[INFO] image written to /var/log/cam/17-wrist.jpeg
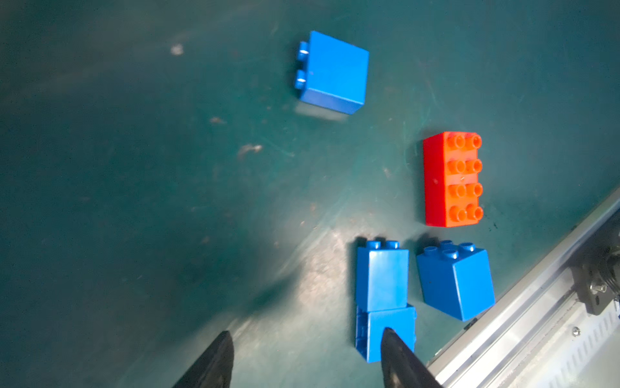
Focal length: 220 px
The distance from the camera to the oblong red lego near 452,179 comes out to 15.8 centimetres.
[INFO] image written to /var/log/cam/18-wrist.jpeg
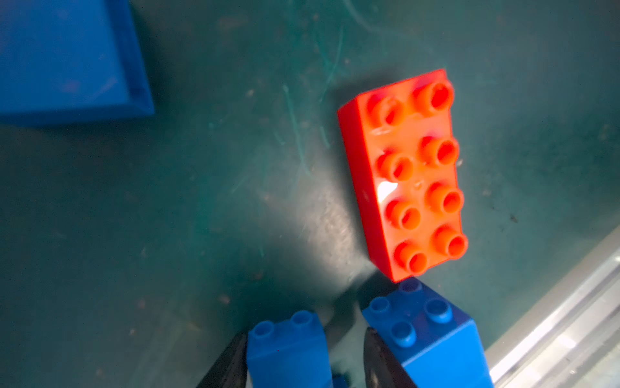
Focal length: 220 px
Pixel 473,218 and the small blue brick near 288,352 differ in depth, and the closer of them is the small blue brick near 288,352.
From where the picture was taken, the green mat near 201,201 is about 8.3 centimetres away.
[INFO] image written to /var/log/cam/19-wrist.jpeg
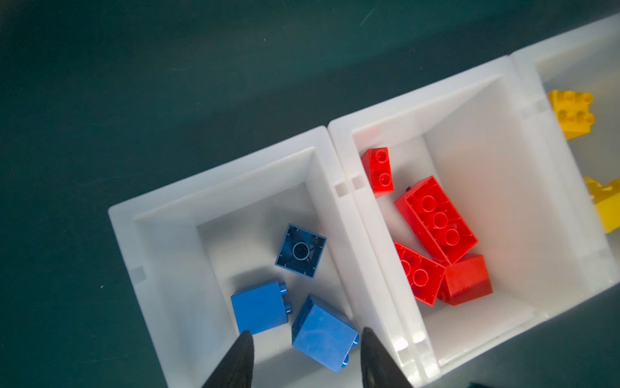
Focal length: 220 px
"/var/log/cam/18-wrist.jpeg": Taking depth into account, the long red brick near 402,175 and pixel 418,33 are 5.5 centimetres apart.
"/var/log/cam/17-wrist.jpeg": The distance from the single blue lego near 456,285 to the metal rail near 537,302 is 15.6 centimetres.
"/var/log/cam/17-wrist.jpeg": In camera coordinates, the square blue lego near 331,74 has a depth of 12.9 centimetres.
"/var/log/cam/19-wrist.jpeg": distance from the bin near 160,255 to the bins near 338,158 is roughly 11.1 centimetres
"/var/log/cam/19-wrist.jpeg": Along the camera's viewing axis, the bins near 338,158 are 12.3 centimetres out.
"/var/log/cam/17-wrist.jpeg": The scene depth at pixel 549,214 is 21.9 centimetres.
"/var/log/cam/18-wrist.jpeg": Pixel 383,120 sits 7.2 centimetres from the camera.
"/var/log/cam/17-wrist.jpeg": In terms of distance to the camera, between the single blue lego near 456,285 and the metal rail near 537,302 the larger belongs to the metal rail.
